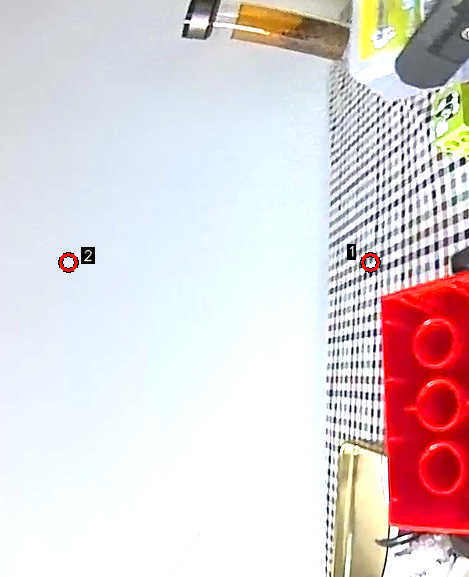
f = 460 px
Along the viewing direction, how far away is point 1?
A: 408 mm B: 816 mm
A: 408 mm
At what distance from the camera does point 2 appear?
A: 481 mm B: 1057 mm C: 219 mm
A: 481 mm
